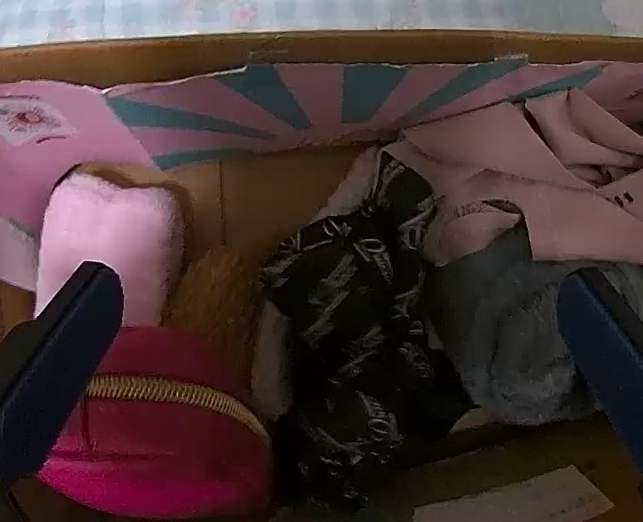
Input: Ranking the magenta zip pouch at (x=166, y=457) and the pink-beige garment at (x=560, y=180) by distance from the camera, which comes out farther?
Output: Checking the magenta zip pouch at (x=166, y=457) against the pink-beige garment at (x=560, y=180), the farther from the camera turns out to be the pink-beige garment.
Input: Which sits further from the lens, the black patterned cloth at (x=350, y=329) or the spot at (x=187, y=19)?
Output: Of the spot at (x=187, y=19) and the black patterned cloth at (x=350, y=329), the camera is farther from the spot at (x=187, y=19).
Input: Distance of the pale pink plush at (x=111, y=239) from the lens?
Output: In this image, the depth of the pale pink plush at (x=111, y=239) is roughly 17.0 cm.
